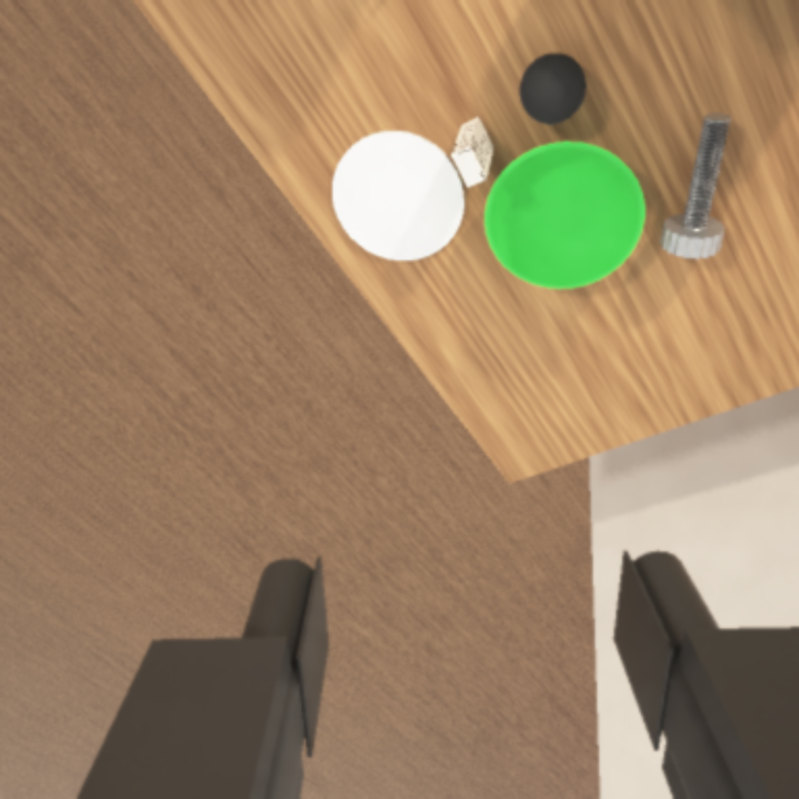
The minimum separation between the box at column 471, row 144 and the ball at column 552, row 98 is 0.032 meters.
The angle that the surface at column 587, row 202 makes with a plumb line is 90°.
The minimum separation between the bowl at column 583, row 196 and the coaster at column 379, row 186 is 0.026 meters.
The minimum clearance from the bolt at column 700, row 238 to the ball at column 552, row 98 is 0.072 meters.
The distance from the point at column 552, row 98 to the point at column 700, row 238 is 0.132 meters.
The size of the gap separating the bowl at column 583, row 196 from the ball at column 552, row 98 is 0.011 meters.
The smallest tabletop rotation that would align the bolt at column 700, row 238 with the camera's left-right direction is 86°.
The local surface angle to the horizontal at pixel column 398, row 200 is 0°.
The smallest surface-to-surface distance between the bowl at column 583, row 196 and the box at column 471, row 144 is 0.010 meters.
